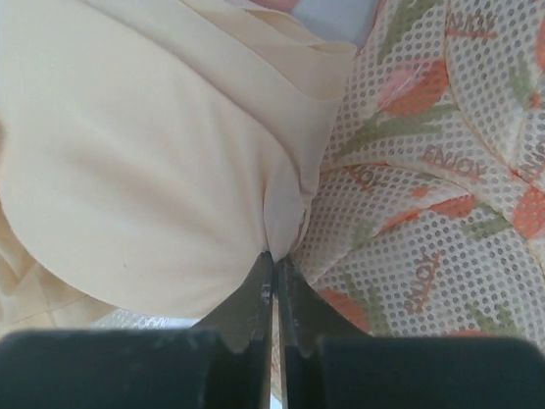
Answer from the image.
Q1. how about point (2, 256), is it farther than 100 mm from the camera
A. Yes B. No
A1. A

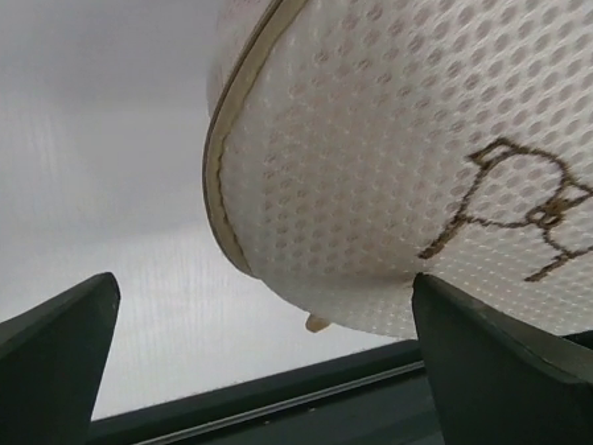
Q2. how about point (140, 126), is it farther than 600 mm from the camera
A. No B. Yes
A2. A

